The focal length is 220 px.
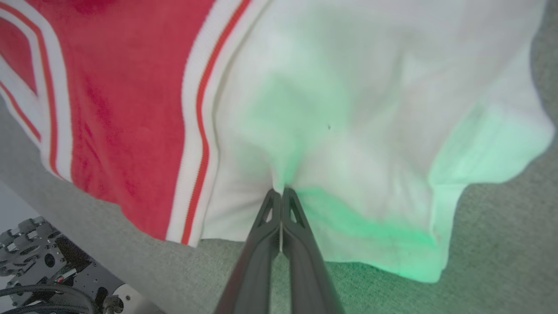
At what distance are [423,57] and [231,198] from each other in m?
0.095

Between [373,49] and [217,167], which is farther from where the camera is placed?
[217,167]

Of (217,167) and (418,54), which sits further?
(217,167)

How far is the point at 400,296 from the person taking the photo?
3.42 inches

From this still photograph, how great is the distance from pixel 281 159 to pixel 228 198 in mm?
33

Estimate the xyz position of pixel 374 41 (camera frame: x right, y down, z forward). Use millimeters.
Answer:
(34, -41, 76)

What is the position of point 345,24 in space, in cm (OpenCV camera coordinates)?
(2.4, -4.8, 7.7)

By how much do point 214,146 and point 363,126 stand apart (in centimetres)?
6.3

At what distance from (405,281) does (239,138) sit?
90mm

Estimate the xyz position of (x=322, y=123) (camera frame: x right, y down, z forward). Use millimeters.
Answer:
(17, -13, 84)

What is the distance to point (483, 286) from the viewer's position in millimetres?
81

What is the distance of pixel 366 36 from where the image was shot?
0.248 feet

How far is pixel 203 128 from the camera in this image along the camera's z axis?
0.311 feet

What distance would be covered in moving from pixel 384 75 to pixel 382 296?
0.089m

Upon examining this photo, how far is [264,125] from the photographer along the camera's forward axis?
8.9 cm

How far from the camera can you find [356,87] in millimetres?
79

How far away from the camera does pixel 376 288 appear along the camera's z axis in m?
0.090

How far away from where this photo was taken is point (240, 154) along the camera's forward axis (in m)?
0.093

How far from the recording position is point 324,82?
0.269 feet

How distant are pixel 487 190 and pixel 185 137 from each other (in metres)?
0.124

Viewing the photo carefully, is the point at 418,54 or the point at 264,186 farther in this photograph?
the point at 264,186
